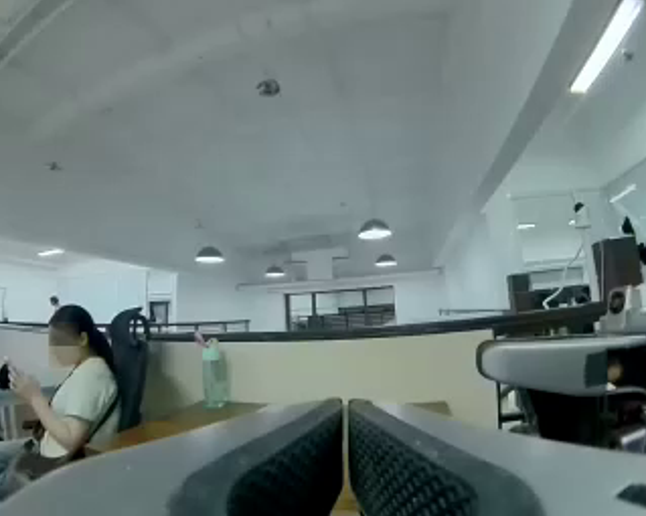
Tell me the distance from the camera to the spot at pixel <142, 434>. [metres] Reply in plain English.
Around 0.80m.
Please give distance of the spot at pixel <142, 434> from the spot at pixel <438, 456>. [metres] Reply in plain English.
About 1.06m apart.
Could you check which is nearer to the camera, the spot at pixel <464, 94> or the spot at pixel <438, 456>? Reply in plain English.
The spot at pixel <438, 456>, by the look of it.
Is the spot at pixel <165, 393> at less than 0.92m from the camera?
no
